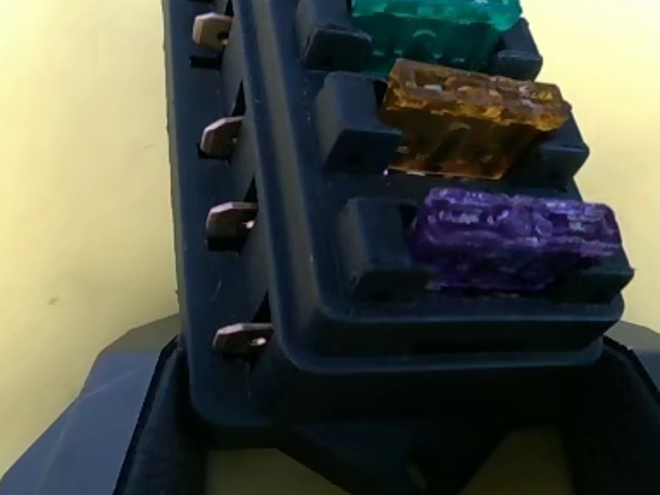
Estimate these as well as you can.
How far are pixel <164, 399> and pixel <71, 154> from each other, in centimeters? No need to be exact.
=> around 6 centimeters
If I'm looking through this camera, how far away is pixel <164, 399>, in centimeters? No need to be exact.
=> around 7 centimeters
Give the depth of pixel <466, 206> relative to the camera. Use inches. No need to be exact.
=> around 3 inches
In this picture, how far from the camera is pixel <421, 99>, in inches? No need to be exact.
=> around 3 inches
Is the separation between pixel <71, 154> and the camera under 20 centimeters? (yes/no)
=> yes
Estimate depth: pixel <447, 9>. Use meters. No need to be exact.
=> around 0.09 meters
